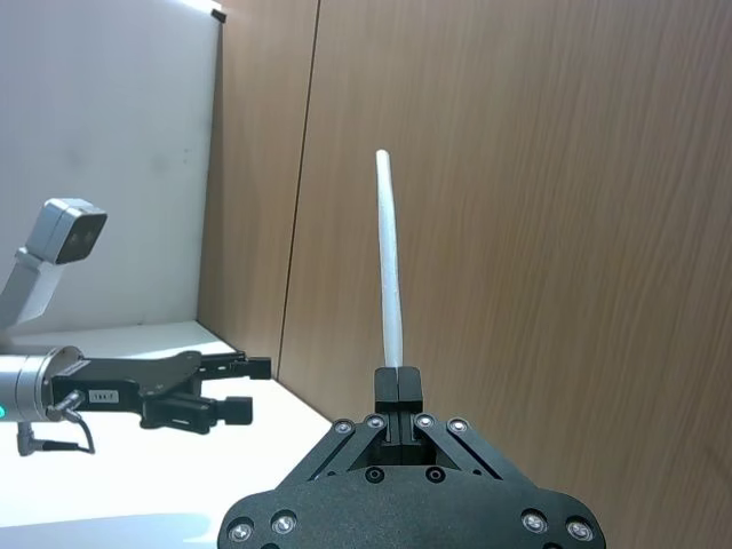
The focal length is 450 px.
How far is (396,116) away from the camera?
1.875ft

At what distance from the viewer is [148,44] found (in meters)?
0.848

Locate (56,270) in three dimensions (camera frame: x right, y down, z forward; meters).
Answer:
(-0.228, -0.003, 0.326)

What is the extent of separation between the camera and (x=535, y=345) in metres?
0.445

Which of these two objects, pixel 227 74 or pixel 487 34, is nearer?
pixel 487 34

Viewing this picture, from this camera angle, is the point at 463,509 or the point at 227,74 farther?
the point at 227,74

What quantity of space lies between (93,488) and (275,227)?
1.530 ft

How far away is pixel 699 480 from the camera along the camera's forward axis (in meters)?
0.347

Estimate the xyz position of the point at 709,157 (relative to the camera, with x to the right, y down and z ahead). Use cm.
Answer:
(25.7, -8.9, 33.5)

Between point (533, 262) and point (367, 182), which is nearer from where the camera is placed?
point (533, 262)

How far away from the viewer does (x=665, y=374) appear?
362mm

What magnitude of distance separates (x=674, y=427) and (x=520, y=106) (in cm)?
31.8

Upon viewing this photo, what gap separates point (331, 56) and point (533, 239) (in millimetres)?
425

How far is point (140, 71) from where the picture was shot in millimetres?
853

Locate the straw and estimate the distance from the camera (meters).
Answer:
[389, 263], 0.178 meters

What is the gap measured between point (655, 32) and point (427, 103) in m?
0.239

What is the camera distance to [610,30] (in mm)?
385

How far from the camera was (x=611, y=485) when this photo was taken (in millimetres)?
395
